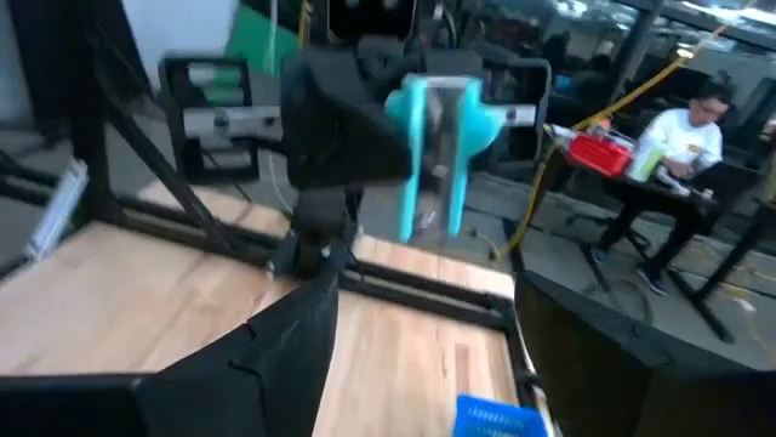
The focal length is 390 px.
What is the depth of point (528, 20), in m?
3.438
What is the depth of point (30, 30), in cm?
226.8
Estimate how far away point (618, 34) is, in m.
3.381
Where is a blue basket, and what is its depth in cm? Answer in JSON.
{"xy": [486, 418], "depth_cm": 48.5}
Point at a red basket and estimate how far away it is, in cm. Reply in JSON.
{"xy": [599, 153], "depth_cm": 220.7}
